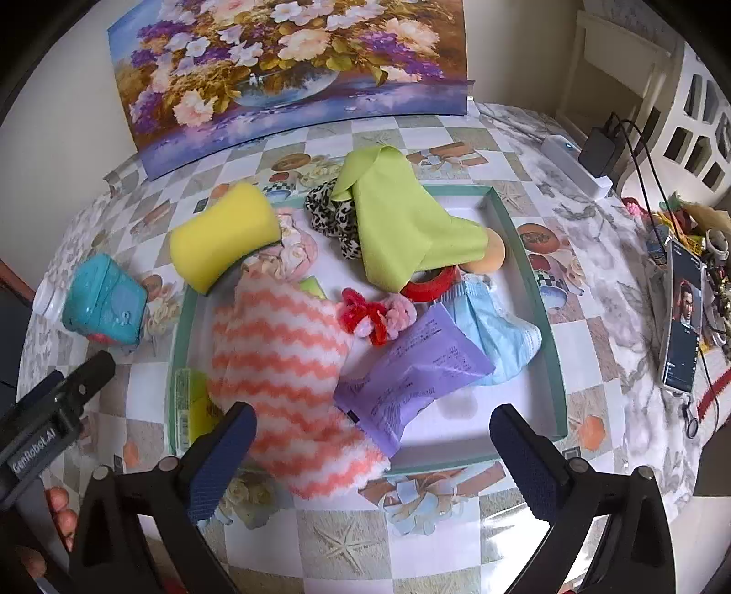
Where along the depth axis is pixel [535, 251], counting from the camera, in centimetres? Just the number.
23.5
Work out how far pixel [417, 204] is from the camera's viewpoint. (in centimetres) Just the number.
19.8
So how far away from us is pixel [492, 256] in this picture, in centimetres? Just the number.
21.6
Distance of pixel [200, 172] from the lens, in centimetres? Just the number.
34.4
